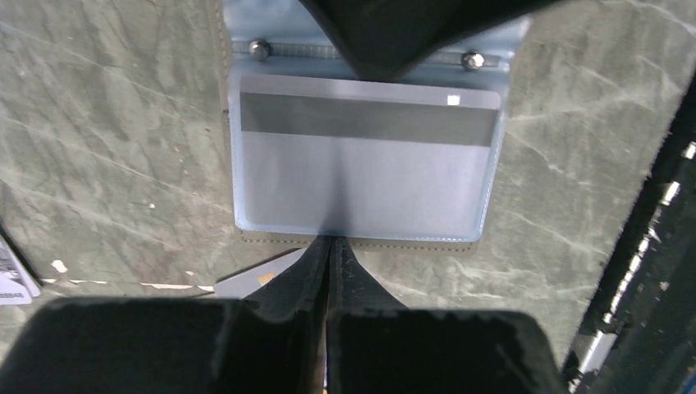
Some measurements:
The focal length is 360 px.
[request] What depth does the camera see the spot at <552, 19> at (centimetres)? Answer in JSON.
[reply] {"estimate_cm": 11.9}
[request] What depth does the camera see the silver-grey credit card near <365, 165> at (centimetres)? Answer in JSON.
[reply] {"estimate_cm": 12.8}
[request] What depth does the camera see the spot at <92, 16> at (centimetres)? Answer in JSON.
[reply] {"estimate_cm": 11.9}
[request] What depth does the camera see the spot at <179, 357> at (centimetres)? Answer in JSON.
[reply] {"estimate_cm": 3.1}
